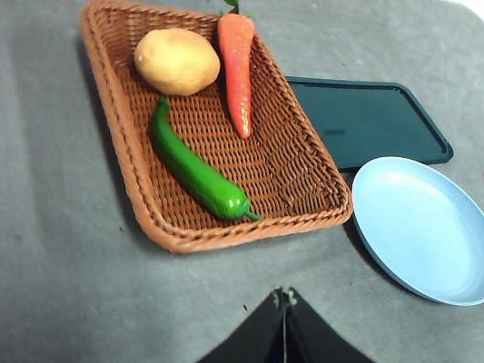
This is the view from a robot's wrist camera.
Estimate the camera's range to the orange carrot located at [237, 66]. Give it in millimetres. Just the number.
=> 445
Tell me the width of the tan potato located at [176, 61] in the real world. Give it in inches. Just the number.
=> 3
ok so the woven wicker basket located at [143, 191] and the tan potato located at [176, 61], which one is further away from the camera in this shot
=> tan potato
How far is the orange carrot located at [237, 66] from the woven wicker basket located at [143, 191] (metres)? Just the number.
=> 0.21
